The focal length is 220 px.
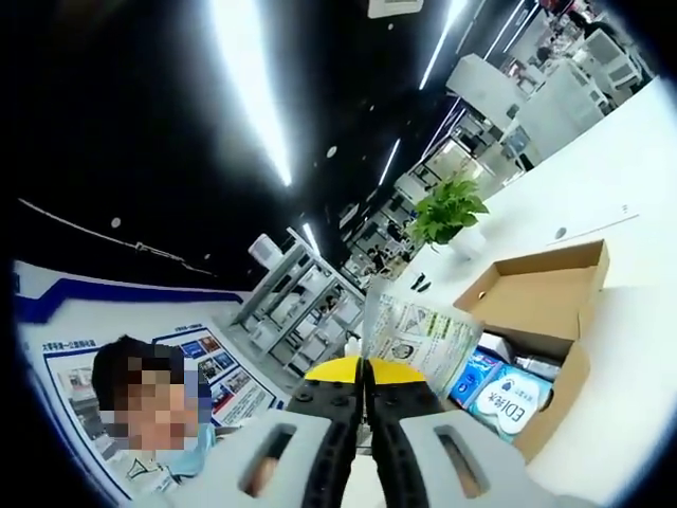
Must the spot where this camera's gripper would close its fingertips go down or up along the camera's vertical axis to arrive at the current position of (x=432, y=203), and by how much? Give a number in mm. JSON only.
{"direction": "up", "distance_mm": 267}

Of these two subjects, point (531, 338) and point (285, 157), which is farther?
point (285, 157)

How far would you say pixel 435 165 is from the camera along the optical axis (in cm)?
511.3

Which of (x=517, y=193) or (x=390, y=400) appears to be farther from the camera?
(x=517, y=193)

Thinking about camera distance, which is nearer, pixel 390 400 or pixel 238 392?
pixel 390 400

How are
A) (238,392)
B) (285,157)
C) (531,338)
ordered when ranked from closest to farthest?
(531,338) → (238,392) → (285,157)

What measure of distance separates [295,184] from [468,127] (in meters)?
4.492

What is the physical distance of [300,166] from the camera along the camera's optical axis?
288.5 cm

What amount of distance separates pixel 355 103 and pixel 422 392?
3375 millimetres

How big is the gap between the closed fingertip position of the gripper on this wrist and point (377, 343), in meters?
0.017

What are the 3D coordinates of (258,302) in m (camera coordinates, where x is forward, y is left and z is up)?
(2.607, 1.261, -0.560)

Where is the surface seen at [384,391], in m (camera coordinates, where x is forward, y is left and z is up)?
(0.077, -0.011, -0.053)

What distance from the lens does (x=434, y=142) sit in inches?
197.03

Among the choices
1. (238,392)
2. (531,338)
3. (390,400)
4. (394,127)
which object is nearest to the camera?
(390,400)

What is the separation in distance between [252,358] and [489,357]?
99.44 inches

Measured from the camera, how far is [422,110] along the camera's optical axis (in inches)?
161.48

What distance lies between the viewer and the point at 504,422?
17.0 centimetres

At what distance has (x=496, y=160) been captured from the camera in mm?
4238

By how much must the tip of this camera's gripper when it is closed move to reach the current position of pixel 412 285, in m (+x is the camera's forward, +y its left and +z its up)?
(1.218, -0.327, -0.111)

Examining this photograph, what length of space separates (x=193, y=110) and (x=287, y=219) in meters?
2.534

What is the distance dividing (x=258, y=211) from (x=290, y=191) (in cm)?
57.9

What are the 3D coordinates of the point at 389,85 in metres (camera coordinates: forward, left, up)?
(2.703, -0.510, 2.732)

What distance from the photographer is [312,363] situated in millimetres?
2391

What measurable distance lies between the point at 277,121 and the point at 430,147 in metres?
4.415

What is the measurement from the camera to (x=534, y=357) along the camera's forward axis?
233 mm

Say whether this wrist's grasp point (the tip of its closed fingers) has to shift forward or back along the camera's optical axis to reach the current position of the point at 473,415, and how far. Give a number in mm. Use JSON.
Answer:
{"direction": "forward", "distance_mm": 105}

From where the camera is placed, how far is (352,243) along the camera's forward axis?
572.4 centimetres
